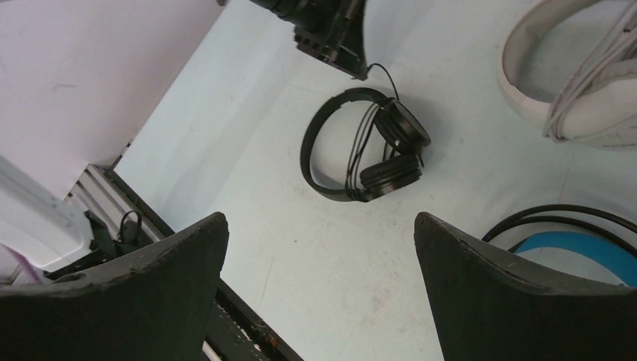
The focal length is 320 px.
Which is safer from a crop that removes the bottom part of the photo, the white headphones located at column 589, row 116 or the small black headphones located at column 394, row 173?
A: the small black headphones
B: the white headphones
B
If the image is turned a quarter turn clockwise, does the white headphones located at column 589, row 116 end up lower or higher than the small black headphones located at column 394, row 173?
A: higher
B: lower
B
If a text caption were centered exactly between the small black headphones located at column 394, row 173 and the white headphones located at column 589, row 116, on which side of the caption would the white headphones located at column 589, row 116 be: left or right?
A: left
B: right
B
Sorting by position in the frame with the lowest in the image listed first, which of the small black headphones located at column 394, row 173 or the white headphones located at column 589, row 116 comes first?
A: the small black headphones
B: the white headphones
A
